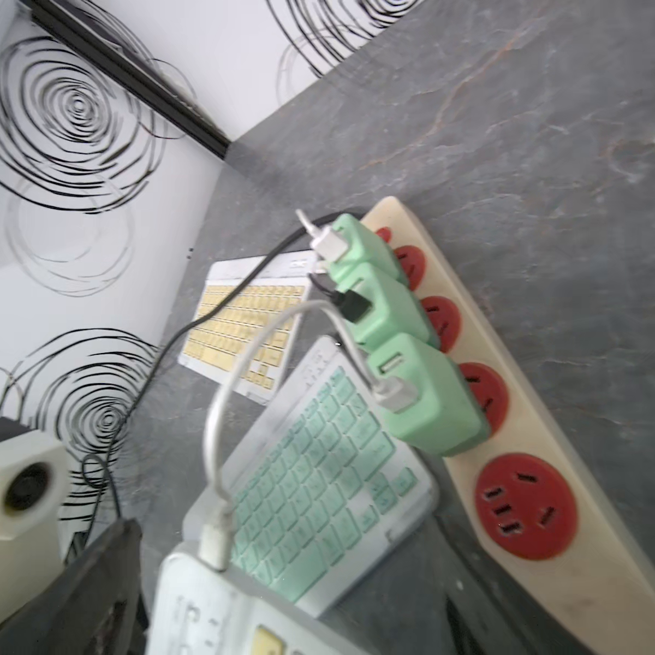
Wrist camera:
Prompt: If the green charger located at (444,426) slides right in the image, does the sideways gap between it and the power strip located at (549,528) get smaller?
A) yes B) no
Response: A

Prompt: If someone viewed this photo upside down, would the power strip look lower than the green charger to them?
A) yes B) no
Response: B

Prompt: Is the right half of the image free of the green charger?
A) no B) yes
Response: A

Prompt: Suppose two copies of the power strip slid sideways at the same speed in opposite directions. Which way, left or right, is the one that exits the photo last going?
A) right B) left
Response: B

